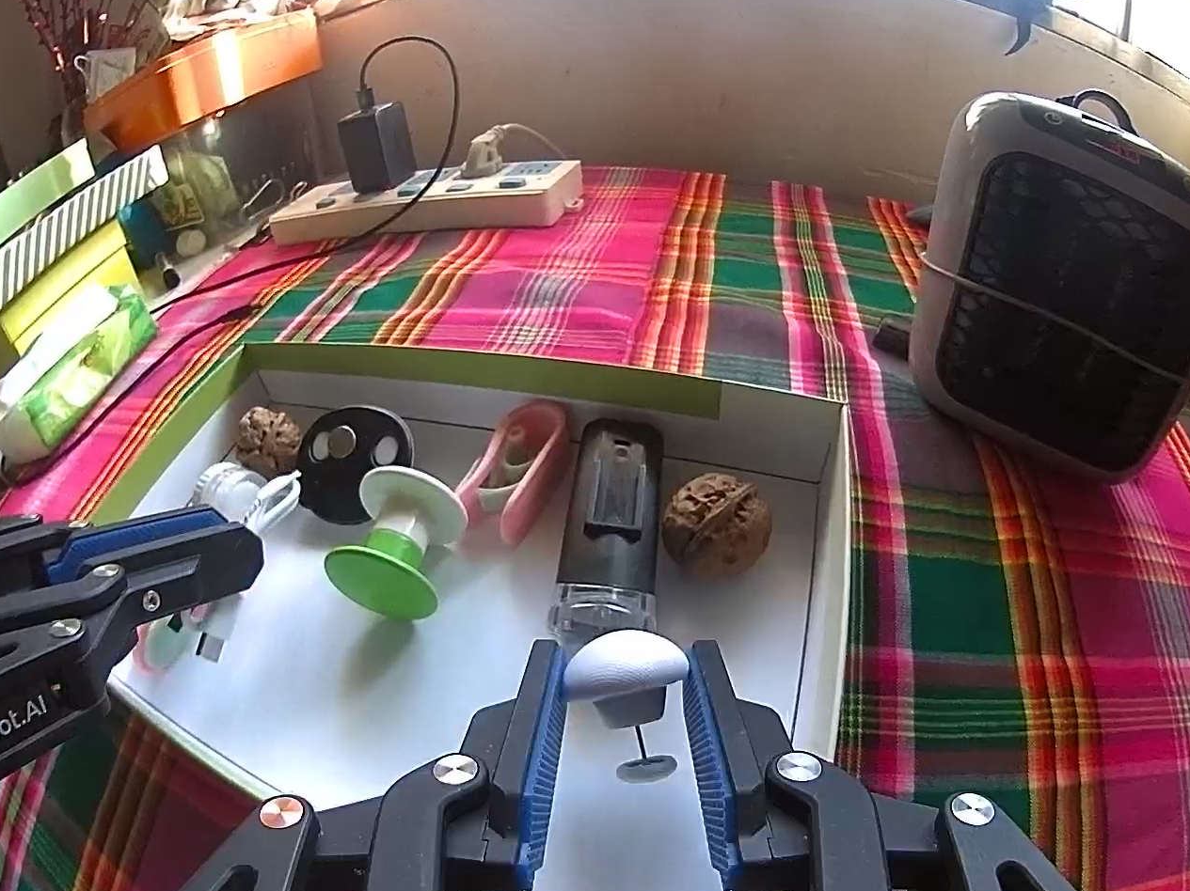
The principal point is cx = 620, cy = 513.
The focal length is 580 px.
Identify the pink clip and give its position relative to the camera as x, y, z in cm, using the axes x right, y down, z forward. (-3.0, -1.3, 17.8)
